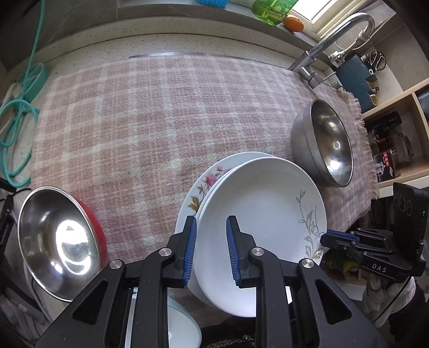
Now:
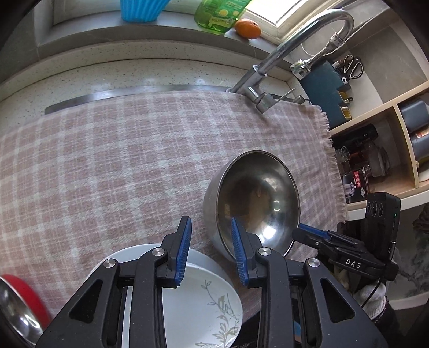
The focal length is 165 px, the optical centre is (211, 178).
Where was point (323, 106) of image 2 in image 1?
[355, 93]
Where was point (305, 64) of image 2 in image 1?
[340, 55]
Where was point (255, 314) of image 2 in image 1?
hidden
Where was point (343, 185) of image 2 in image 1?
[374, 164]
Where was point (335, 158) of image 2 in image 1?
[367, 138]
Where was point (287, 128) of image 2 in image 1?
[329, 105]
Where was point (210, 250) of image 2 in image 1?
hidden
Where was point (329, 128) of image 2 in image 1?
[361, 112]
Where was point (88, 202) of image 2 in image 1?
[196, 120]
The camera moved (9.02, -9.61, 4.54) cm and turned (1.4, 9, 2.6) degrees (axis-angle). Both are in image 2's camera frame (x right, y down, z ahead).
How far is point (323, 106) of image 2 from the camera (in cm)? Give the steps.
Match in image 1: (355, 93)
Lens distortion: too large to triangulate
Depth by eye ~ 44.4 cm
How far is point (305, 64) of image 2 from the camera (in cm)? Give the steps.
Match in image 1: (340, 55)
Lens distortion: too large to triangulate
Depth by eye ~ 29.8 cm
